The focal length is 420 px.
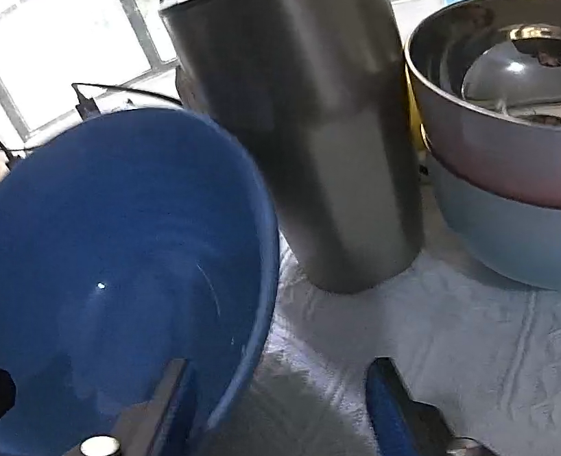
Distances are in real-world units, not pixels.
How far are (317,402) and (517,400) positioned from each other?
8.3 cm

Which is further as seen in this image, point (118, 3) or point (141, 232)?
point (118, 3)

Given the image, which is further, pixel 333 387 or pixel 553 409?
pixel 333 387

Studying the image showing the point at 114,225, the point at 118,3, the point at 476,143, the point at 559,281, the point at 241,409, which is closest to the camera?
the point at 476,143

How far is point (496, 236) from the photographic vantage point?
14.5cm

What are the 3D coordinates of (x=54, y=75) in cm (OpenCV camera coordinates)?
(-105.3, -73.0, 169.1)

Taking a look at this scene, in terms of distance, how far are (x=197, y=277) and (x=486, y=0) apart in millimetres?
189

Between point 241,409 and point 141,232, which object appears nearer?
point 241,409

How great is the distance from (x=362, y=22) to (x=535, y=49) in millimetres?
88

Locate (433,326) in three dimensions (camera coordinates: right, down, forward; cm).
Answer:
(6.8, 4.3, 17.5)

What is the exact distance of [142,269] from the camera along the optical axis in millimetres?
205

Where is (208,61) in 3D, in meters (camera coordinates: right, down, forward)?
(-0.025, -0.059, 0.141)

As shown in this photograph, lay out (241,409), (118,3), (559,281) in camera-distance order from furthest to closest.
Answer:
(118,3)
(241,409)
(559,281)

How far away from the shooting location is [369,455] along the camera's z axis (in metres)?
0.141

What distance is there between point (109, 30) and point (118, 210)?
1.784 metres

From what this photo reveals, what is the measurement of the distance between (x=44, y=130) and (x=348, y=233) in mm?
2115

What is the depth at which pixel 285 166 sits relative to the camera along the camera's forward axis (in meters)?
0.163

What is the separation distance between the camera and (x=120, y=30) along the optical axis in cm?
161.6

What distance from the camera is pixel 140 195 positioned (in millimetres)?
195

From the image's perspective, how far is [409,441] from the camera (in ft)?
0.252

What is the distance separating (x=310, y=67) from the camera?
13.4 centimetres

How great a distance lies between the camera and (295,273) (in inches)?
9.01

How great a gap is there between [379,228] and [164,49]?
1.796m
